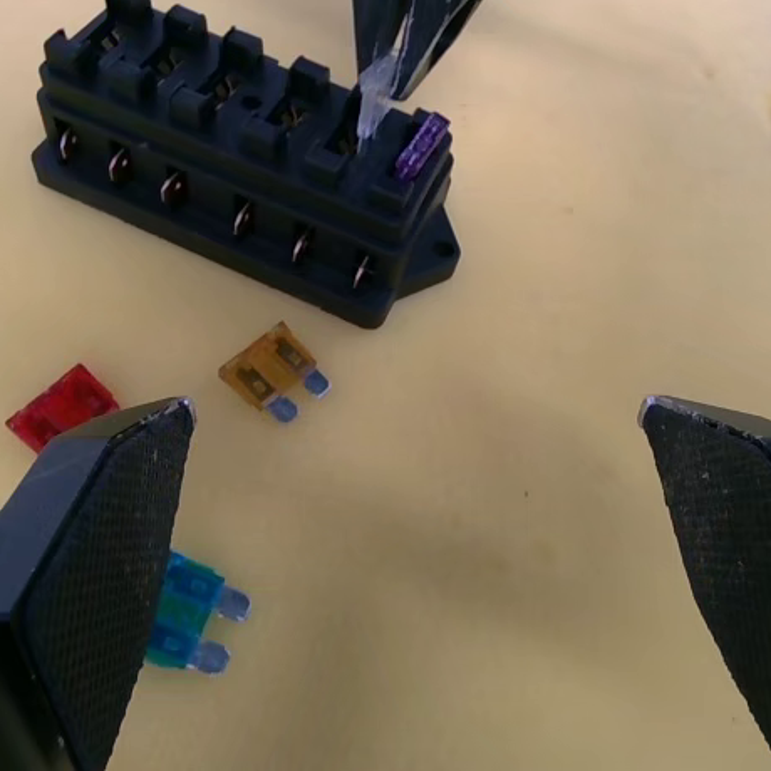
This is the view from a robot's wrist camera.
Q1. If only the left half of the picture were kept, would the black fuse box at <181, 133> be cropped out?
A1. No

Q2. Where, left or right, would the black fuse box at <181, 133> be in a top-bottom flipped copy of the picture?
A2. Left

